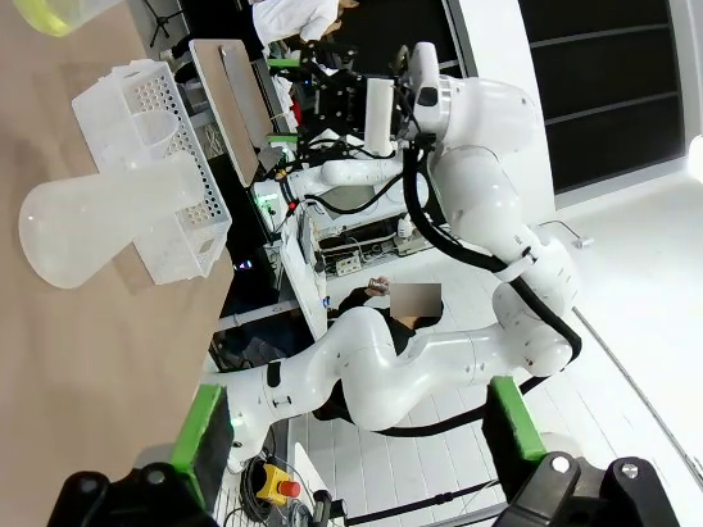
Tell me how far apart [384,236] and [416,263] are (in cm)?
42.4

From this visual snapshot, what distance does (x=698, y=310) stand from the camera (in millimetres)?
2478

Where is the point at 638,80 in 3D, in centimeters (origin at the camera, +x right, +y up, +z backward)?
(299.4, 192.5, -393.9)

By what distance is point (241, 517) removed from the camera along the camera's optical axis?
84.1 centimetres

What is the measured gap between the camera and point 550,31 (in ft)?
12.293

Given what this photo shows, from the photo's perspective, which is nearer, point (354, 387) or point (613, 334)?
point (354, 387)

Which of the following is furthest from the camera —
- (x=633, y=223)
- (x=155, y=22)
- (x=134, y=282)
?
(x=633, y=223)

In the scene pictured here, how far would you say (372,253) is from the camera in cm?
486.9

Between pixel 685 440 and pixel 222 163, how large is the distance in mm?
2609

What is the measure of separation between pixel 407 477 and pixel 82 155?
2.500m

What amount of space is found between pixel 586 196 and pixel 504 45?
182.3 cm

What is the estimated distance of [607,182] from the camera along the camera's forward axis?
14.383ft

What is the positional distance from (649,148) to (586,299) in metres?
2.515

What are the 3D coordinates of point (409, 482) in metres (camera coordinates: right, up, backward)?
(0.329, -1.247, -2.425)

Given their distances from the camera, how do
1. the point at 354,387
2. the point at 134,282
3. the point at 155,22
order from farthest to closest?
the point at 155,22, the point at 354,387, the point at 134,282

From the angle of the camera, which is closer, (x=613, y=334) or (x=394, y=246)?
(x=613, y=334)

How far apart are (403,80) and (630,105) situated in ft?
15.811

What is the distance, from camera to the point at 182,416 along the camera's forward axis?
0.529 metres

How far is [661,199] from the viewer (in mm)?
3837

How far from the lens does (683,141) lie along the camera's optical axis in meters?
4.253

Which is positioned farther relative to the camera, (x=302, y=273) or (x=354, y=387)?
(x=302, y=273)

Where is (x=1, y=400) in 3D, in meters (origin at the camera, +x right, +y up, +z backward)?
(-0.255, -0.100, -0.259)

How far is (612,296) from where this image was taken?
118.30 inches
